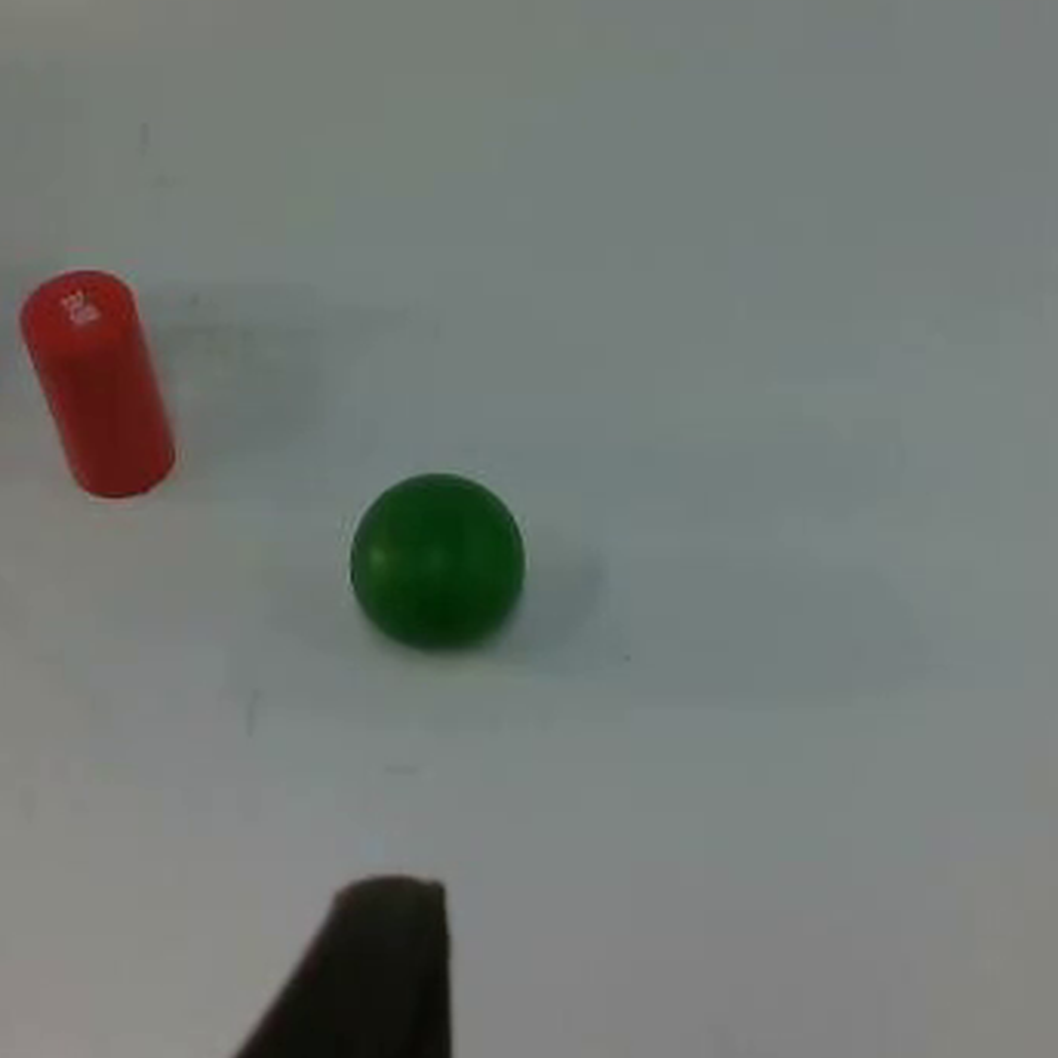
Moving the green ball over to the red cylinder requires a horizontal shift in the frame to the left.
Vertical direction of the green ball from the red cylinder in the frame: down
